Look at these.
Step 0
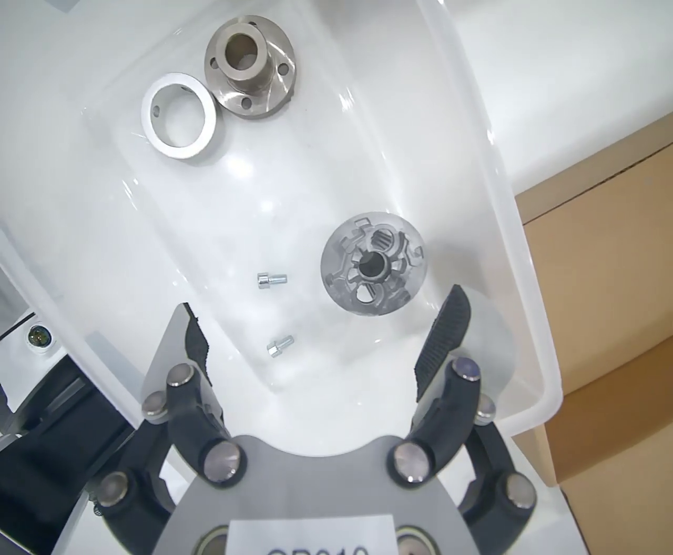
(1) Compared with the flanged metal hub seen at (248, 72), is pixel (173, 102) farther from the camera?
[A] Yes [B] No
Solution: [A]
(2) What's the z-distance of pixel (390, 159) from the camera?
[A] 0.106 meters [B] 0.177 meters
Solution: [B]
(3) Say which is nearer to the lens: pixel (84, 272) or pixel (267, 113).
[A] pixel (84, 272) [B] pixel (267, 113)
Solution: [B]
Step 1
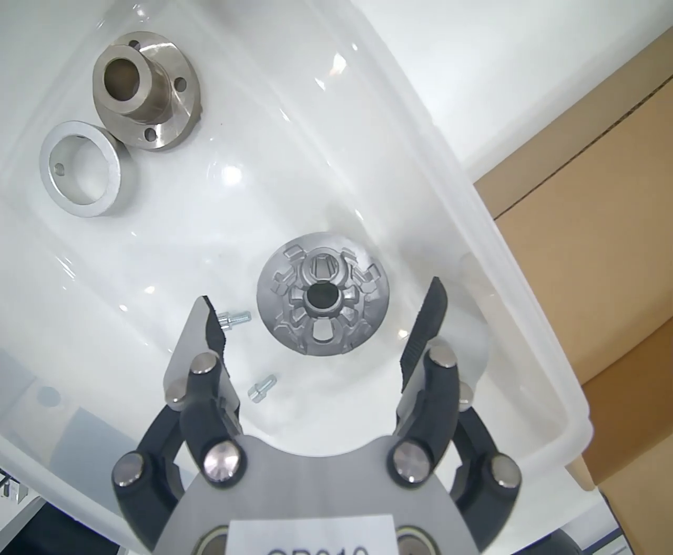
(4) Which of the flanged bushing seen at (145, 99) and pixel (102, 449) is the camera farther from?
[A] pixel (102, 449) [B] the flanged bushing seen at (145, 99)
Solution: [A]
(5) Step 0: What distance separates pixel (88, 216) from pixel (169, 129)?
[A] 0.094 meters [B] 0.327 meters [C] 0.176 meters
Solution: [A]
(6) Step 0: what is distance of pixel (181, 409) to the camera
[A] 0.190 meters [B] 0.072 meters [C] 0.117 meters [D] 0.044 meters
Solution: [B]
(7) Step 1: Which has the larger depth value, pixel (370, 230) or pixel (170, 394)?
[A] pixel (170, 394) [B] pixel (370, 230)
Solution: [B]
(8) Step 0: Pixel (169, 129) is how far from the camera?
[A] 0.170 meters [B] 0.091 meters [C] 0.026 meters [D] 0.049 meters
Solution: [A]
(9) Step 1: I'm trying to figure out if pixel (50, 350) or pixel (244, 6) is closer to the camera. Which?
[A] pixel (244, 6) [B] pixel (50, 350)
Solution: [A]
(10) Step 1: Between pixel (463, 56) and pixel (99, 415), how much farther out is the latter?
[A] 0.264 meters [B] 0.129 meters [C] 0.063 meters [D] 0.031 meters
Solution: [C]
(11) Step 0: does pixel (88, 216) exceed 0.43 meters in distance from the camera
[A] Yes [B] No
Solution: [B]
